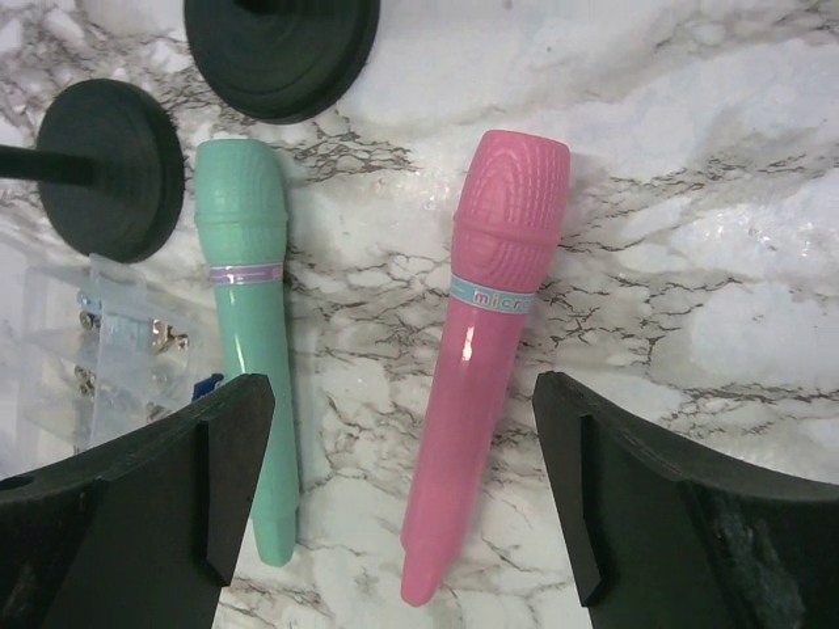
Q: As the image shows it, is the black disc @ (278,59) left or right of the pink microphone?
A: Left
Q: To place the pink microphone at the black disc, would a person move it down or up in the picture?
A: Up
